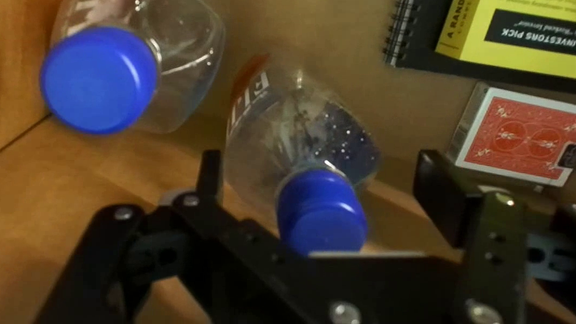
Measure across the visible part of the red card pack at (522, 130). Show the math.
Real span ≈ 6.7 cm
Opposite edges: (512, 178), (531, 95)
Span in pixels = sqrt((531 - 512)^2 + (178 - 95)^2) = 85 px
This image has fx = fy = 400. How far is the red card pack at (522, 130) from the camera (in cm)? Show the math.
Depth = focal length * real span / span in pixels = 400 * 6.7 / 85 = 31.5 cm
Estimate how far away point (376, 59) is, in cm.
28.9
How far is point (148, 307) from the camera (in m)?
0.132
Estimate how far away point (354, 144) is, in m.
0.160
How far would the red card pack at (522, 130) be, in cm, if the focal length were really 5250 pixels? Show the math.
Depth = focal length * real span / span in pixels = 5250 * 6.7 / 85 = 413.8 cm
